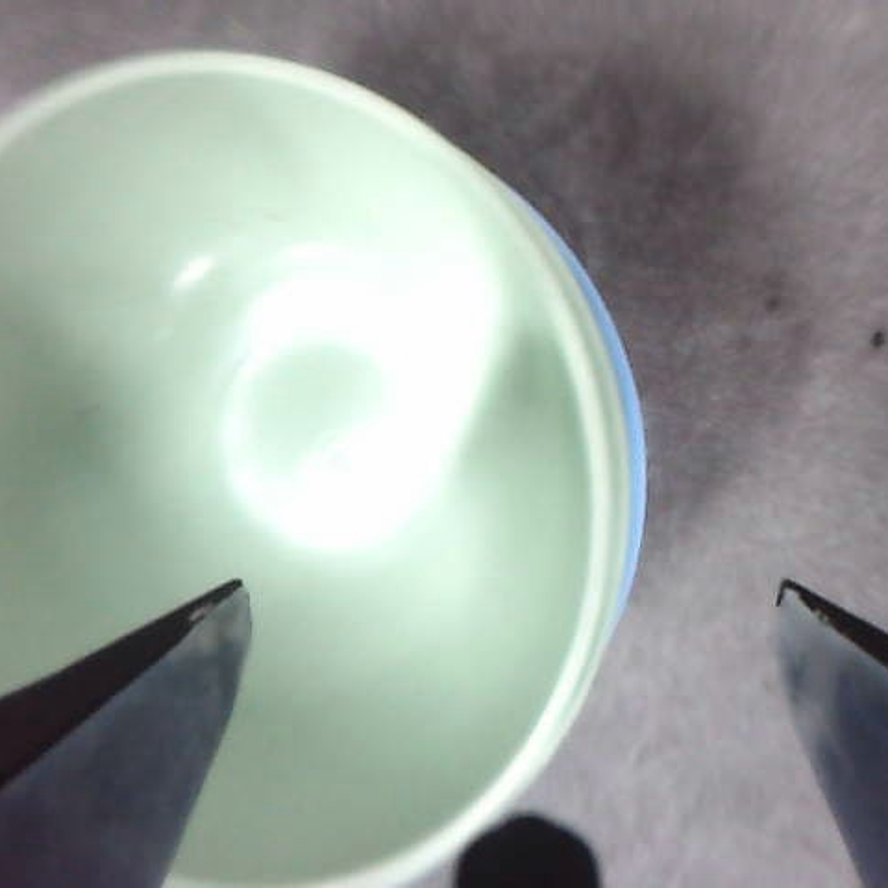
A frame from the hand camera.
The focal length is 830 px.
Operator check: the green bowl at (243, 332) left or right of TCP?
For the green bowl at (243, 332), it's left.

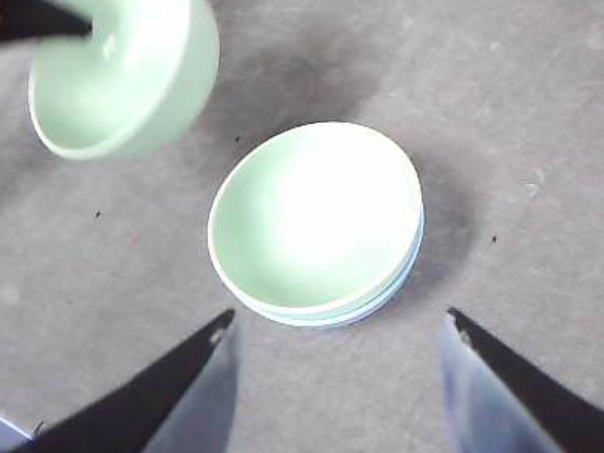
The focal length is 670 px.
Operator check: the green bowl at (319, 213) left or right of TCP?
For the green bowl at (319, 213), it's left.

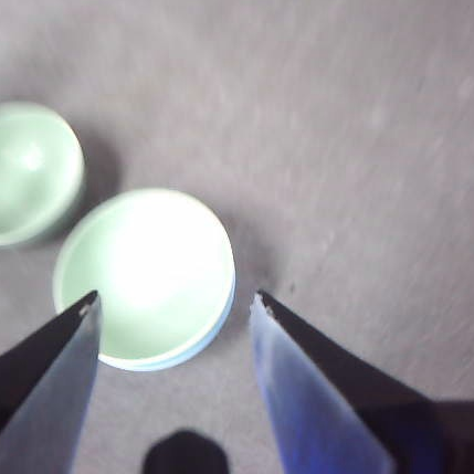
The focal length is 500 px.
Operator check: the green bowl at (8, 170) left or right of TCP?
For the green bowl at (8, 170), it's left.

